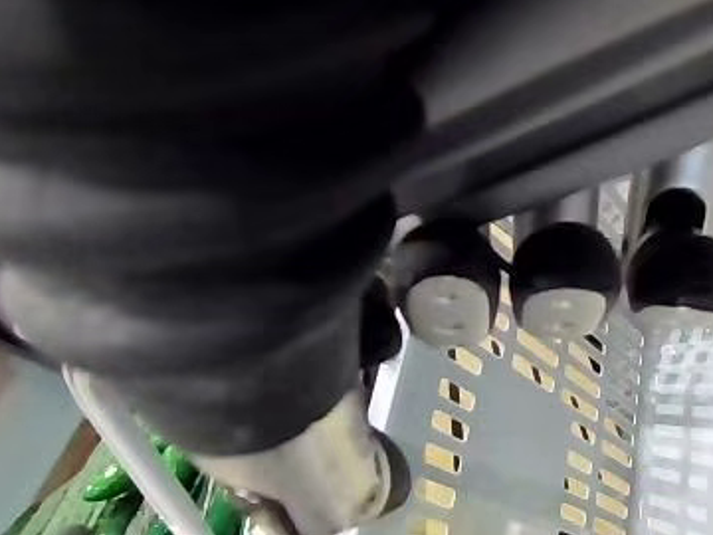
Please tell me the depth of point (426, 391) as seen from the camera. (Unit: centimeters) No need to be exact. Approx. 20 cm.
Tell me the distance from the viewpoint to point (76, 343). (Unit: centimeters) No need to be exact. Approx. 6 cm.
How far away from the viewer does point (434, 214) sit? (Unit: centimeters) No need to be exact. Approx. 9 cm.
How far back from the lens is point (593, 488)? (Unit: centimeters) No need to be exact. Approx. 26 cm.
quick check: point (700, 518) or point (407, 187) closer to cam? Point (407, 187).
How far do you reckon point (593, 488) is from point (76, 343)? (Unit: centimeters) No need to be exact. Approx. 26 cm.
